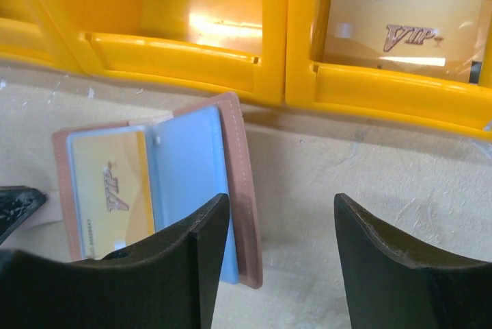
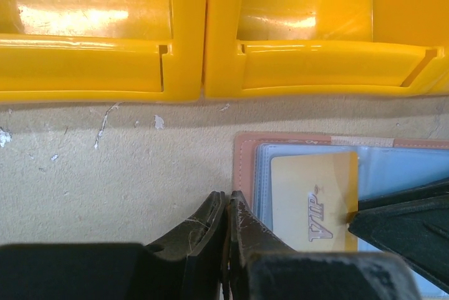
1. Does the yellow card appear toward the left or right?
right
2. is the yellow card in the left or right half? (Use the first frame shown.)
left
